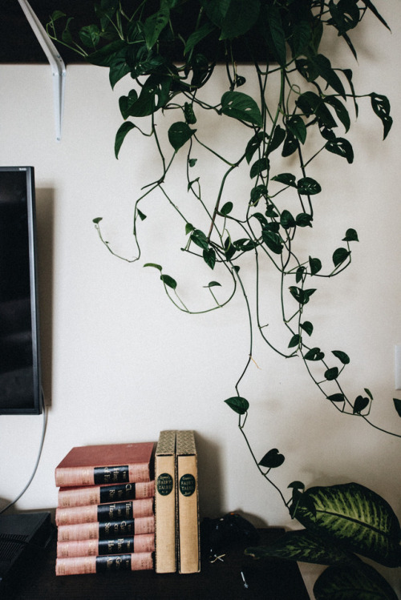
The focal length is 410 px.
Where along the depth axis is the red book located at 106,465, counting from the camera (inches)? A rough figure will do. 30 in
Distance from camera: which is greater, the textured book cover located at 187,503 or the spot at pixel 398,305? The spot at pixel 398,305
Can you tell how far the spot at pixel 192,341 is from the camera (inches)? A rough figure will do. 35 in
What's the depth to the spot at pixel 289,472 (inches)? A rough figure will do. 35 in
